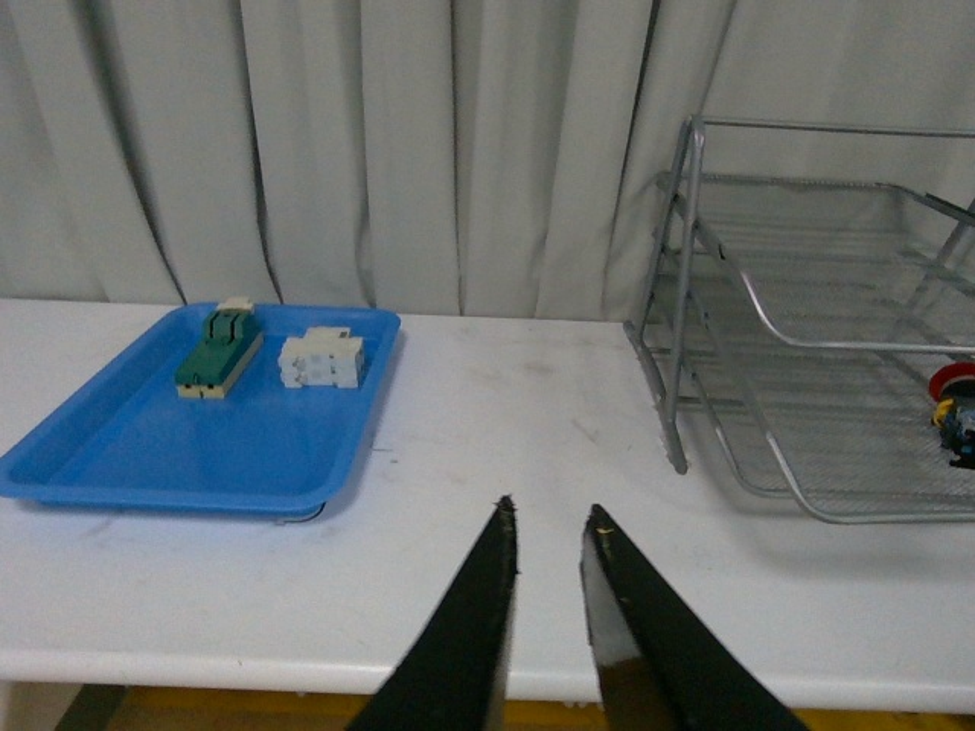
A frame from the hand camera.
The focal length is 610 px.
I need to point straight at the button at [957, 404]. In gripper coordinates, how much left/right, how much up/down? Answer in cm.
right 29 centimeters / down 14 centimeters

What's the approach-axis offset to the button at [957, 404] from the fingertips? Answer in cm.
24 centimeters

